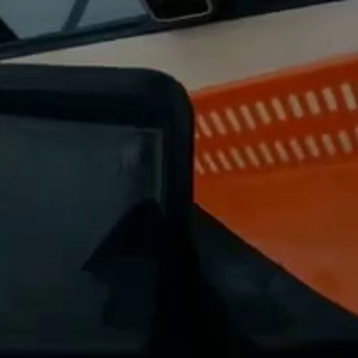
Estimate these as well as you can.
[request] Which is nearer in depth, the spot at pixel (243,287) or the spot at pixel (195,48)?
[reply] spot at pixel (243,287)
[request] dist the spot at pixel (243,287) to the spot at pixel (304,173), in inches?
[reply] 7.9
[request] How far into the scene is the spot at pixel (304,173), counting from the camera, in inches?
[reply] 10.5
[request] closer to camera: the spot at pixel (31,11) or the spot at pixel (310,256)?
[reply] spot at pixel (310,256)
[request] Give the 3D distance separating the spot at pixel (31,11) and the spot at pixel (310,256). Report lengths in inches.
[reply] 76.5
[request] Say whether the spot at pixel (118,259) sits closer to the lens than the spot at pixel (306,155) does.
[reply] Yes
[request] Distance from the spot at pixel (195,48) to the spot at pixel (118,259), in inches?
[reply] 11.2
